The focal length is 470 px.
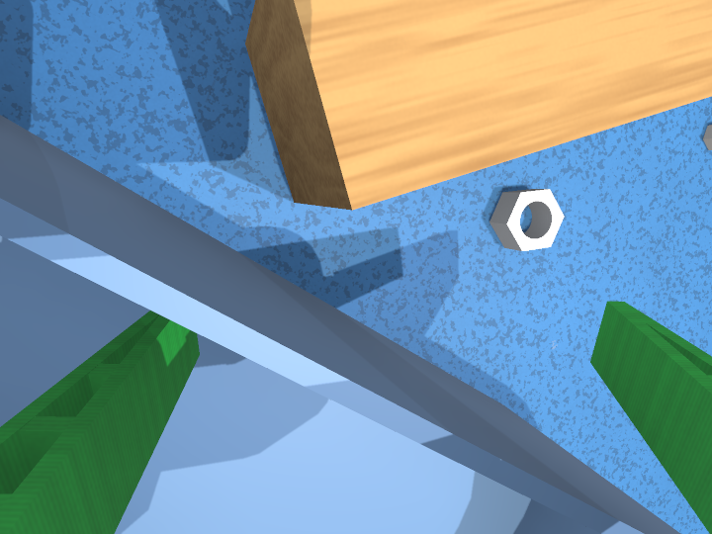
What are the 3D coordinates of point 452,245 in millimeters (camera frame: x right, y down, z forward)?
(32, -7, 158)

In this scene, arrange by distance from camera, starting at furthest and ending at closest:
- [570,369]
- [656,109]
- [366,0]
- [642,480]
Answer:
[642,480] → [570,369] → [656,109] → [366,0]

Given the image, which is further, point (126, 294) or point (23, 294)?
point (23, 294)

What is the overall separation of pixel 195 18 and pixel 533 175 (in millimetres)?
116

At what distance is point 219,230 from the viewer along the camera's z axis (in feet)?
0.442

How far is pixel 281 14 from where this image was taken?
0.084 m

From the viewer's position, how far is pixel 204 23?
12.6 centimetres

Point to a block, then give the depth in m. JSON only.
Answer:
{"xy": [460, 83], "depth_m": 0.085}

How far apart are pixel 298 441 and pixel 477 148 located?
0.349 feet

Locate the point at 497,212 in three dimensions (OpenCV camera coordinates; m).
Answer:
(0.048, -0.018, 0.158)

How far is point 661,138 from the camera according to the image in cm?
17.7

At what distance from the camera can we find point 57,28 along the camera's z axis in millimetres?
116

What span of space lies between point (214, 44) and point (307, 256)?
0.209 feet

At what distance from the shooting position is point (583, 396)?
0.605 ft

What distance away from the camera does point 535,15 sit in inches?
3.43

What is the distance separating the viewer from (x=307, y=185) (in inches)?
4.45

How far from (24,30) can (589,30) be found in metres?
0.129

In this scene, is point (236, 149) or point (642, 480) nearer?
point (236, 149)

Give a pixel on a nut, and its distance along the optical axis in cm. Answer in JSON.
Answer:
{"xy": [539, 224], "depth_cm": 16.1}
